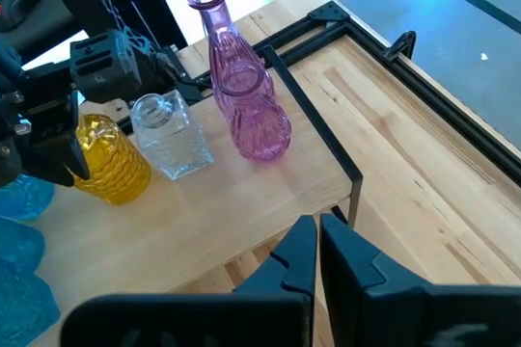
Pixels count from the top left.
Prompt: How far past the fingertips, in the pointing direction, is the amber vase? Round it.
Response: ~0.19 m

Prompt: For alignment with the amber vase, is a rightward move of the end effector required?
Response: No

